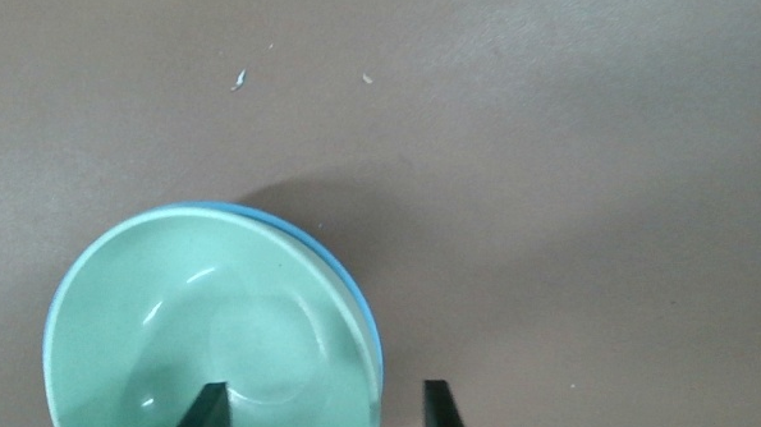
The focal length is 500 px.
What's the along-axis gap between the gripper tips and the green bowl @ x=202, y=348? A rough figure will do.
7 cm
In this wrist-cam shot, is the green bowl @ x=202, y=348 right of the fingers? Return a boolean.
false
